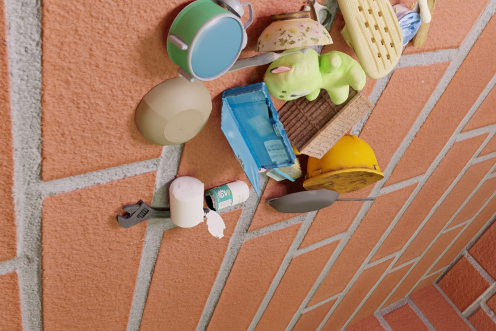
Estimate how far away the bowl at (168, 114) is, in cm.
98.5
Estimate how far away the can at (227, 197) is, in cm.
127.3
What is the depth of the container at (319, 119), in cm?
118.5
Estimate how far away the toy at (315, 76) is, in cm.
104.7
